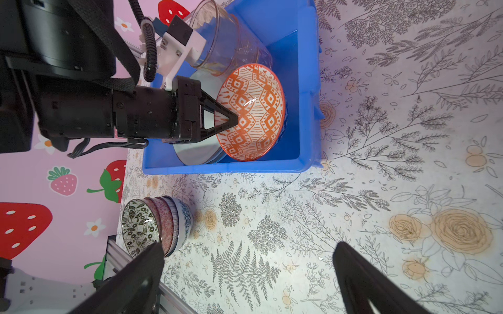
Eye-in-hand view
<question>Robot self-check: advance 12 centimetres in gripper direction; still short of the pink-patterned bowl near [166, 217]?</question>
<answer>Yes</answer>
<question>Quick check: fingertips to the blue-white bowl near [183, 217], along the approach axis, how far, in centimeters? A rough figure will do.</question>
<answer>Approximately 21 centimetres</answer>
<question>how far is the pink-patterned bowl near [166, 217] off the gripper centerline, left or right, in centimeters? A rough figure will do.</question>
<answer>Left: 15 centimetres</answer>
<question>Check: the blue-white bowl near [183, 217] lies to the left of the end effector?</question>
<answer>Yes</answer>
